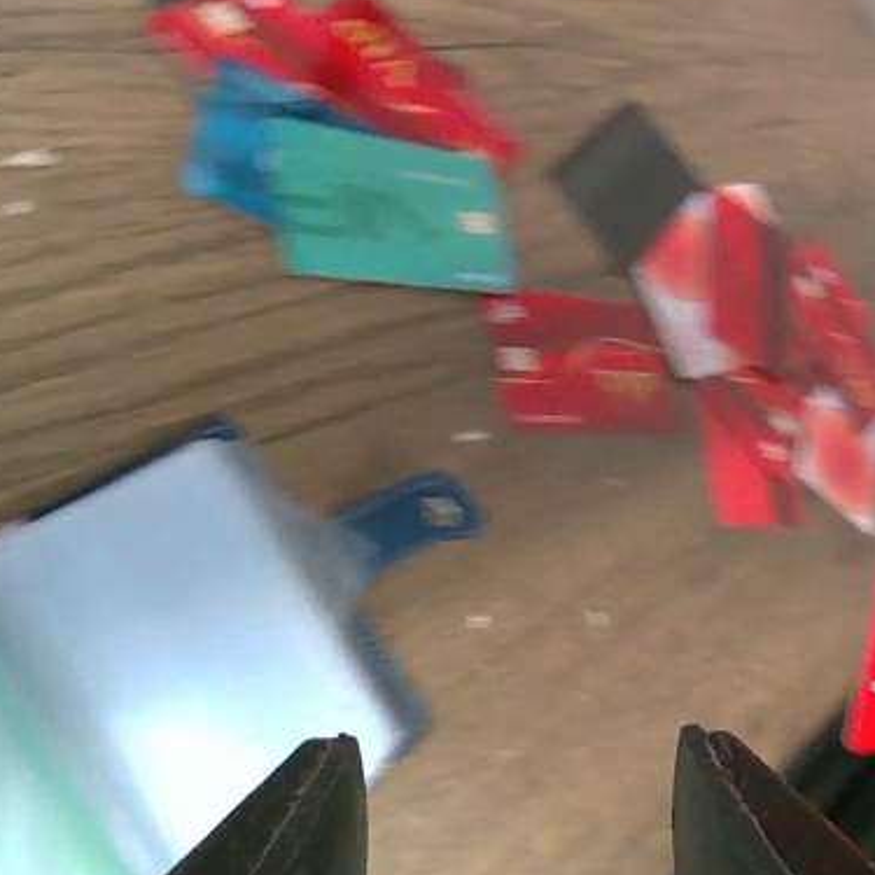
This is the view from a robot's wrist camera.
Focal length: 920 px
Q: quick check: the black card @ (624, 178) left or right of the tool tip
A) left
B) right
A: B
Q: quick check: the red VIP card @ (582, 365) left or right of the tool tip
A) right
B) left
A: A
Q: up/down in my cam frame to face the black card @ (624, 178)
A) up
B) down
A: A
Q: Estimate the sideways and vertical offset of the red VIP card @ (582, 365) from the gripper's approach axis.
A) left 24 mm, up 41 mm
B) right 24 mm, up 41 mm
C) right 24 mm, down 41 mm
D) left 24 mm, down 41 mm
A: C
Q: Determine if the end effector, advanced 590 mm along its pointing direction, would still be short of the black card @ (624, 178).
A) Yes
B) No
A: B
